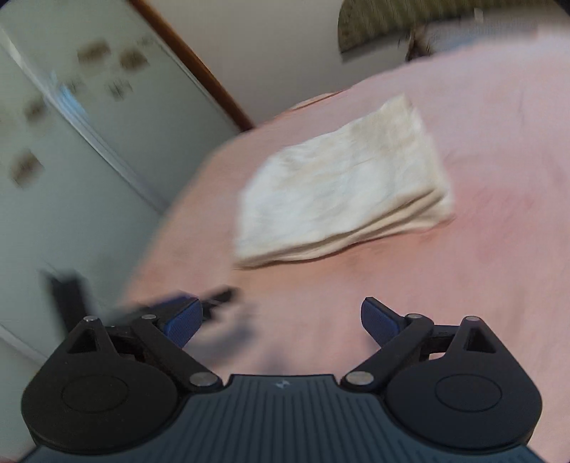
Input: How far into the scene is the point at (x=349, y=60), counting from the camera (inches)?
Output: about 43.3 inches
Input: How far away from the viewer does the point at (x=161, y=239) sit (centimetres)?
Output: about 64.3 centimetres
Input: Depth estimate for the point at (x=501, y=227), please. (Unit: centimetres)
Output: about 19.0 centimetres
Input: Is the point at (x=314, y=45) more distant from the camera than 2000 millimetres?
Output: nope
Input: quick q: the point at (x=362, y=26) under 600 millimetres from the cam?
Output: nope
